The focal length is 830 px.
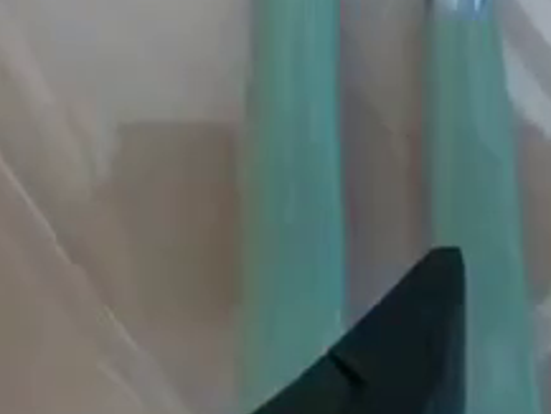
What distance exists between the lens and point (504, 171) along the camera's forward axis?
12.6 cm

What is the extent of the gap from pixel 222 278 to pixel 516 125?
6.0cm

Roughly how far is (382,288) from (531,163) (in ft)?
0.118

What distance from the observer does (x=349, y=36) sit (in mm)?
130

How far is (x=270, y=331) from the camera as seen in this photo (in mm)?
132

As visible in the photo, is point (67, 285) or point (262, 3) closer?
point (262, 3)

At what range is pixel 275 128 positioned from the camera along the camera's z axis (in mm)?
129

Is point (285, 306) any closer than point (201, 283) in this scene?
Yes

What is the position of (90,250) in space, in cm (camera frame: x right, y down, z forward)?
(-3.1, 0.7, 15.7)

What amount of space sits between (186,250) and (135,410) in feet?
0.103

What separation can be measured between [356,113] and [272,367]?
4.2 centimetres

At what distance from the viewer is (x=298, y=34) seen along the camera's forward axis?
126 mm

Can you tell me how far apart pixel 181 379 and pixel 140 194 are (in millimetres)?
35

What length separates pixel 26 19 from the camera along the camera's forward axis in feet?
0.499

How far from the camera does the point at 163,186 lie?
153mm

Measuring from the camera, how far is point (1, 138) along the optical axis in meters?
0.156

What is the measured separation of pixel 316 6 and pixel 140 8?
38 mm

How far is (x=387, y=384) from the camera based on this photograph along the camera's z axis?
0.228ft

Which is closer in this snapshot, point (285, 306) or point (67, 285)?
point (285, 306)

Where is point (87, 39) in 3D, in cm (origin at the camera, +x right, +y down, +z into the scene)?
(-3.1, -2.9, 15.1)

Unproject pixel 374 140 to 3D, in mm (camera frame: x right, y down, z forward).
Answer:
(16, -11, 134)
